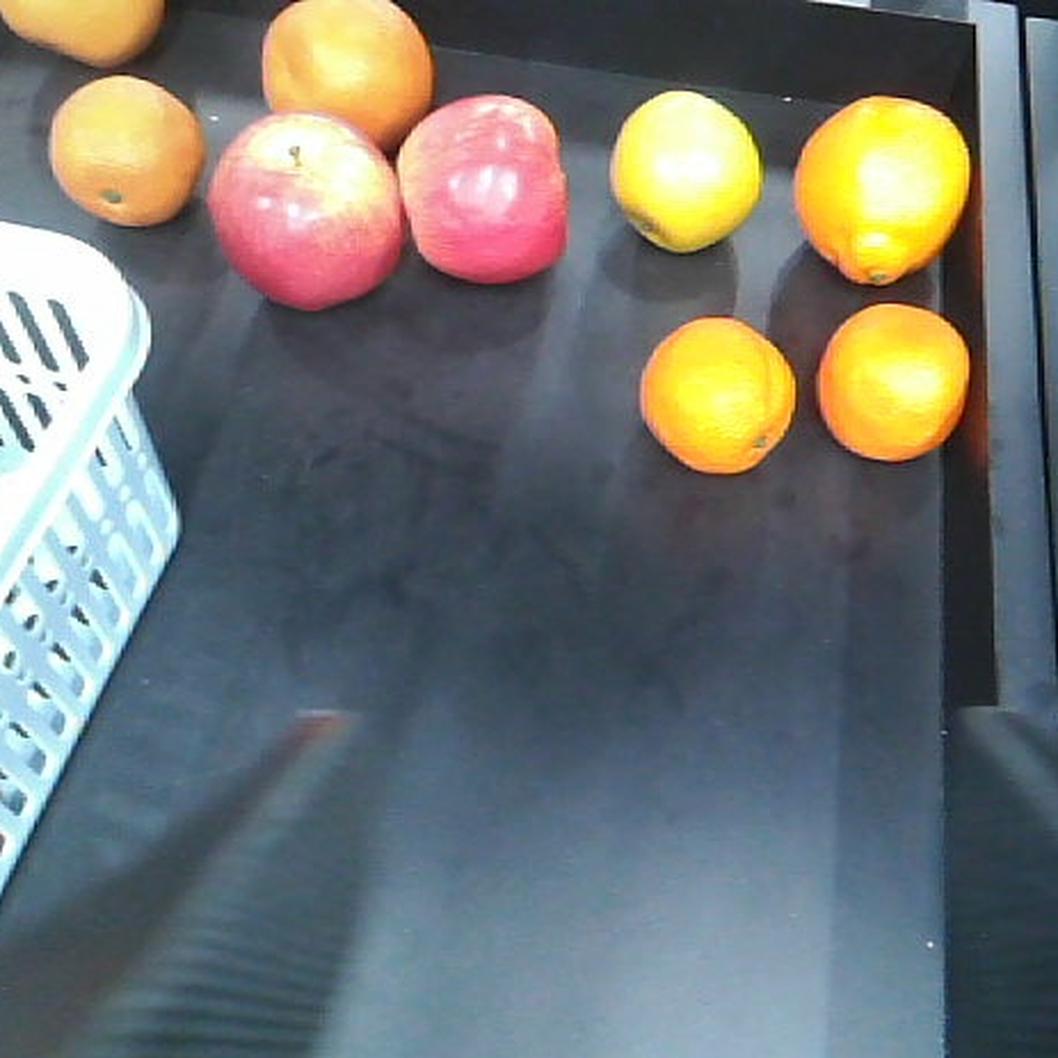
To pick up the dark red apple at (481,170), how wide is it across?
8 centimetres

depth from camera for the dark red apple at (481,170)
56 centimetres

